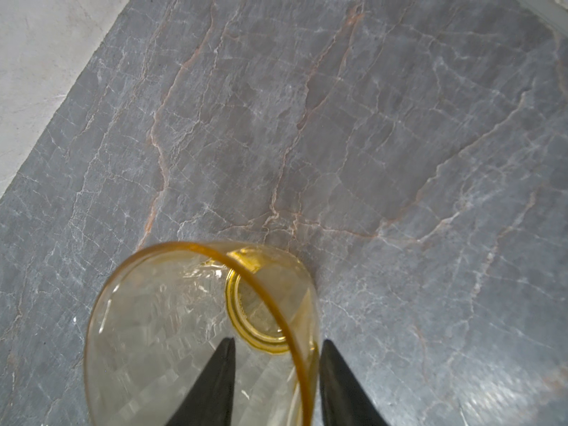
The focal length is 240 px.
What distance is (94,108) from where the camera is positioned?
0.212 meters

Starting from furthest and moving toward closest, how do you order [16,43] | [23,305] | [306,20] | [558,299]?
[23,305], [16,43], [306,20], [558,299]

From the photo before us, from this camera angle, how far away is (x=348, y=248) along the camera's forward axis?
0.484 feet

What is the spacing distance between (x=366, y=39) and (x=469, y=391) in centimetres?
19.4

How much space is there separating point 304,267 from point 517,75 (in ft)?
0.486

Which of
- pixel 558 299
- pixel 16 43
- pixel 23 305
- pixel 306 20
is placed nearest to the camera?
pixel 558 299

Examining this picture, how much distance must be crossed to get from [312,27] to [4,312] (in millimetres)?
390

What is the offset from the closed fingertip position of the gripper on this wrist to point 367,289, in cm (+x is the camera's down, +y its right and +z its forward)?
(-0.8, 5.4, 5.0)

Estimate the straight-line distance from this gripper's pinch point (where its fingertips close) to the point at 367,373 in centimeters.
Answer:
8.2

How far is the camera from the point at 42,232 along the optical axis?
22.9cm

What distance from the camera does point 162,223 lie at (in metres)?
0.188

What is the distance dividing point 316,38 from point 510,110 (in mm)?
115

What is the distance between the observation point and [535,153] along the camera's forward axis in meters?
0.124

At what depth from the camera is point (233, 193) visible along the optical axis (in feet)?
0.560

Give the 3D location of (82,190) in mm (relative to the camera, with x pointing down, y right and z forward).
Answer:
(-20, -186, 214)

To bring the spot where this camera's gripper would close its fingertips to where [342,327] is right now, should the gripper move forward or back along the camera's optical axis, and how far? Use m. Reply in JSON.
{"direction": "forward", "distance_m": 0.053}

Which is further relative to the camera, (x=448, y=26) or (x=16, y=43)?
(x=16, y=43)

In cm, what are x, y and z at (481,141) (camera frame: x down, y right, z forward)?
(-3.6, 10.4, 13.0)

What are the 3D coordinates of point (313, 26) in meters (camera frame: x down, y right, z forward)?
(-0.114, 0.019, 0.157)

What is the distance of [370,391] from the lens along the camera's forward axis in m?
0.142

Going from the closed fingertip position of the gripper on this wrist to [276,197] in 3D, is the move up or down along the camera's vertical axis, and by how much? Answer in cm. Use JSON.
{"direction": "up", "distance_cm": 6.0}

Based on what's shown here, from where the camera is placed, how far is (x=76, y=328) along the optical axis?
0.696 feet

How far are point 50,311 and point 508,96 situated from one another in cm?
38.4

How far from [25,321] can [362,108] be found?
1.187ft

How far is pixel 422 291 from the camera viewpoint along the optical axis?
0.446 ft

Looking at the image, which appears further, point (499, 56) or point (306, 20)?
point (306, 20)

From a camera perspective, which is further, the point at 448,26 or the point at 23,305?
the point at 23,305
